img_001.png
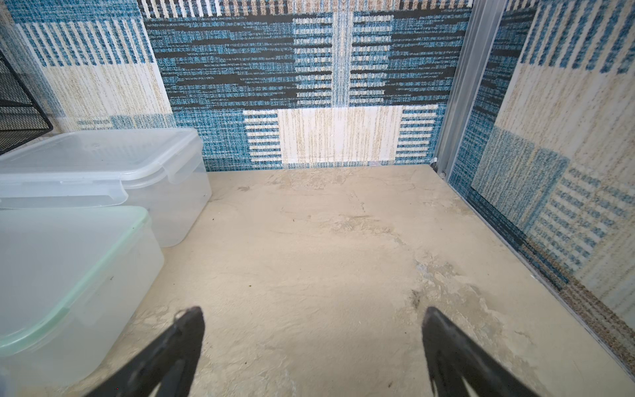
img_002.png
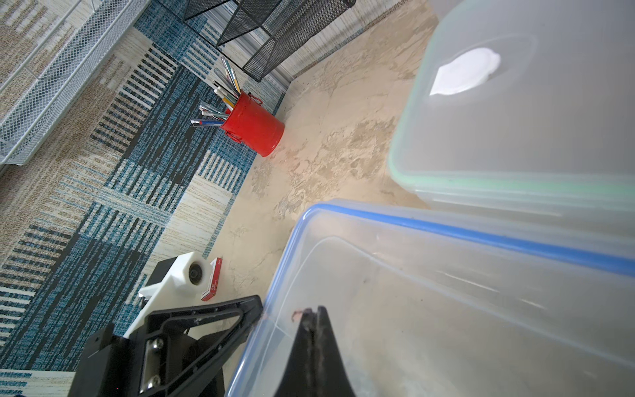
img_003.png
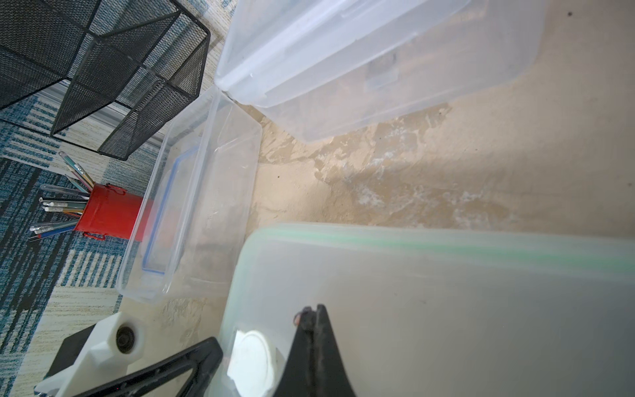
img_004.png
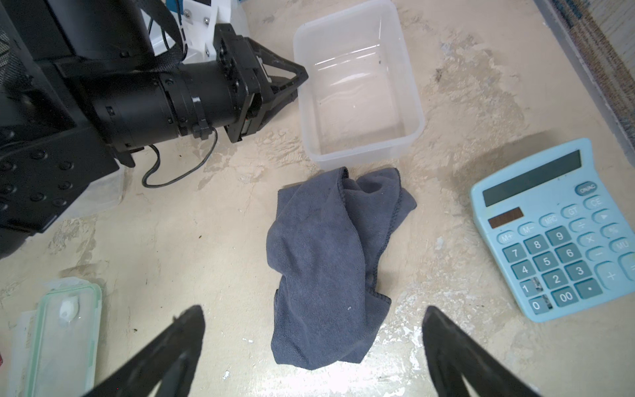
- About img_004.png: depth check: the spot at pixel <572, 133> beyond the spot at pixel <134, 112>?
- Yes
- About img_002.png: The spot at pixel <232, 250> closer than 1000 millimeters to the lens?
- Yes
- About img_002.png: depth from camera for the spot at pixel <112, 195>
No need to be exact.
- 517 millimeters
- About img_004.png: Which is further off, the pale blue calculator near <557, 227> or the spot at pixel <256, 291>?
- The spot at pixel <256, 291>
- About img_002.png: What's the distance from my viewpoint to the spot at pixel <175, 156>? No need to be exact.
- 584 millimeters
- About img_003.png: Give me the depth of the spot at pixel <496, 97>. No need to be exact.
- 162 millimeters
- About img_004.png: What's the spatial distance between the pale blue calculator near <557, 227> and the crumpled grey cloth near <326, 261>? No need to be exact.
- 250 millimeters
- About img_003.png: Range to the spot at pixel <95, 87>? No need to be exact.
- 476 millimeters
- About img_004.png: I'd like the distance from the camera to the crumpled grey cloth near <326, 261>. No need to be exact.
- 253 millimeters
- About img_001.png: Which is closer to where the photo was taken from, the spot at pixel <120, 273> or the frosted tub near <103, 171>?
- The spot at pixel <120, 273>
